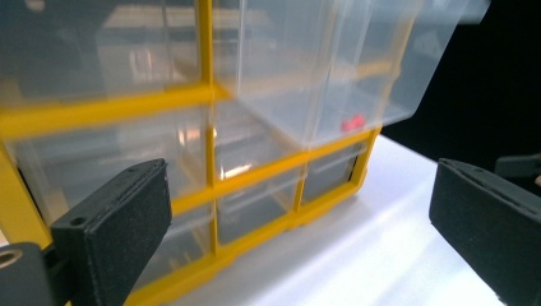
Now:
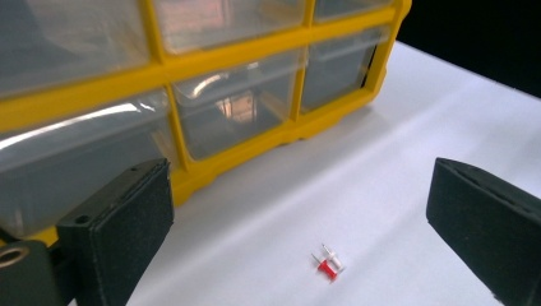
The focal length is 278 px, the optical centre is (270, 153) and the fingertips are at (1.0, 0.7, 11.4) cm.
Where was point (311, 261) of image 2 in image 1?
out of view
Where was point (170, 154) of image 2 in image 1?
[203, 242]
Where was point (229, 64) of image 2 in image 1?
[254, 182]
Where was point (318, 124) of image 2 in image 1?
[314, 213]
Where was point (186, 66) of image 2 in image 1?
[228, 186]
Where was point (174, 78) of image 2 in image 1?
[219, 194]
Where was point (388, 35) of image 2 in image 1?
[366, 147]
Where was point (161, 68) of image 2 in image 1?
[212, 190]
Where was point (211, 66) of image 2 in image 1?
[243, 184]
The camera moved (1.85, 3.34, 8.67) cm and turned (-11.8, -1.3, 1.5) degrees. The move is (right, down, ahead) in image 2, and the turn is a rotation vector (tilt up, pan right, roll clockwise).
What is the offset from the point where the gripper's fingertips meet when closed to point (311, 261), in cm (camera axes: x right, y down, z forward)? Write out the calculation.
Match in image 1: out of view, so can't triangulate
Estimated depth ≈ 20.8 cm
Right of the camera = (x − centre x) × depth ÷ focal length = (311 − 270) × 20.8 ÷ 278 = 3.1 cm
Down from the camera = (y − centre y) × depth ÷ focal length = (261 − 153) × 20.8 ÷ 278 = 8.1 cm
From the fingertips = (right, down, depth) − fingertips = (3.1, 8.1, 20.8) − (1.0, 0.7, 11.4) = (2.1, 7.4, 9.4) cm
Would the fingertips close on that exact spot? no
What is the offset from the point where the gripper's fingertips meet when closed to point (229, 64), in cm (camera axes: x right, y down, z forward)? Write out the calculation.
Match in image 1: (254, 182)
Lens distortion: small
Without the rotation = (254, 182) rotated by (11.8, 1.3, -1.5) degrees = (260, 125)
Shift in y = 125 − 64 = 61 px
Pixels from centre = 125 − 153 = -28 px
Depth = (focal length × move down − pixels from centre × move ahead) ÷ shift = (278 × 3.34 − (-28) × 8.67) ÷ 61 = (928.52 − (-242.76)) ÷ 61 = 1171.28 ÷ 61 = 19.2 cm
Right of the camera = (x − centre x) × depth ÷ focal length = (229 − 270) × 19.2 ÷ 278 = -2.8 cm
Down from the camera = (y − centre y) × depth ÷ focal length = (64 − 153) × 19.2 ÷ 278 = -6.1 cm
From the fingertips = (right, down, depth) − fingertips = (-2.8, -6.1, 19.2) − (1.0, 0.7, 11.4) = (-3.8, -6.8, 7.8) cm
Would the fingertips close on that exact spot? no
